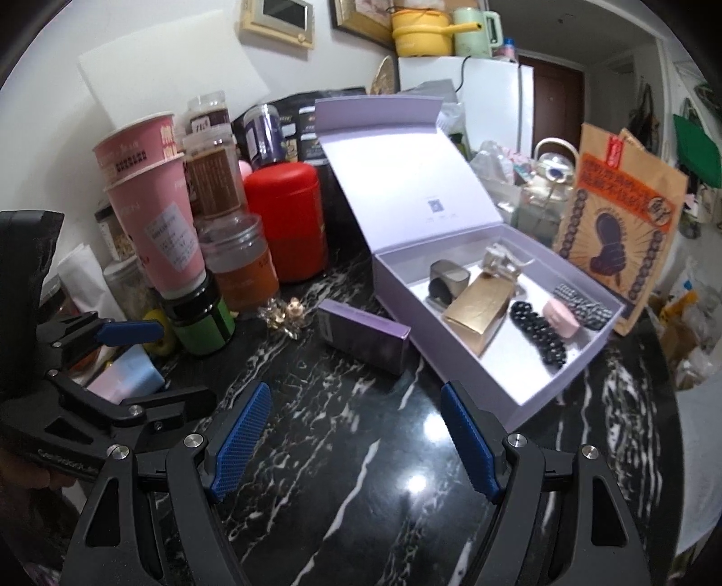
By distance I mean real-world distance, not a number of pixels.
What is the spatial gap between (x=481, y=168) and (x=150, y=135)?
1.669 feet

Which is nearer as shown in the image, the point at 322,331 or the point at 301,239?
the point at 322,331

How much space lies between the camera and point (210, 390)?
0.412 feet

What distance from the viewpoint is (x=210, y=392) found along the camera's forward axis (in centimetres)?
12.5

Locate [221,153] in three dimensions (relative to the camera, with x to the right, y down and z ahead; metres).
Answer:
(-0.143, -0.165, 0.237)

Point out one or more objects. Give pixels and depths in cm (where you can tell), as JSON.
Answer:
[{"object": "glossy black marble table", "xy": [361, 496], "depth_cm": 16.9}, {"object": "white wall", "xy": [90, 40]}, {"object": "open lilac box", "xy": [533, 405], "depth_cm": 17.2}]

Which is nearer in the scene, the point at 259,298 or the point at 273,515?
the point at 273,515

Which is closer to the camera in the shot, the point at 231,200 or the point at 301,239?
the point at 231,200

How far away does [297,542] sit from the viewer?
0.14 m

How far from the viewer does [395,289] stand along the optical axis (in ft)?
0.93

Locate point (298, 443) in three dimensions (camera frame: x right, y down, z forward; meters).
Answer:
(-0.047, 0.111, 0.206)

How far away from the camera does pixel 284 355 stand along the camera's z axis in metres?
0.28

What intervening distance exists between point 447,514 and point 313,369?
0.18 metres

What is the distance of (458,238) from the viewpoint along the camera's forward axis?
34.3 centimetres

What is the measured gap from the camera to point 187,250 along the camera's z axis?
0.23 metres

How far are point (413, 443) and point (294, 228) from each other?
0.890 ft

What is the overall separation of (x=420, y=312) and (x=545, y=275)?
8.53 inches

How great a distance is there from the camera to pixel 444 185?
35.6 cm
